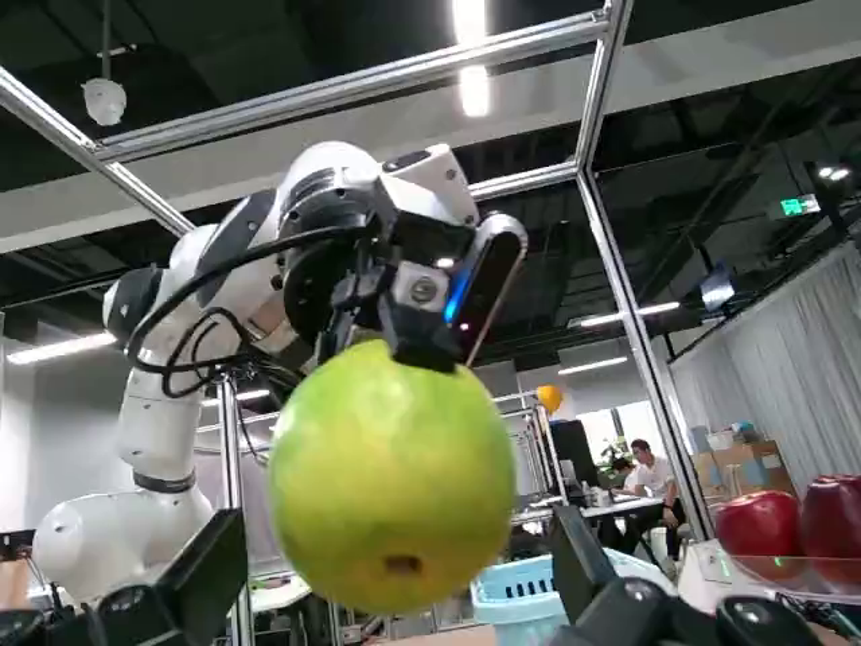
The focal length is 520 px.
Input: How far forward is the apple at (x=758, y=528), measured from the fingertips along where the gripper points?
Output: ~28.9 centimetres
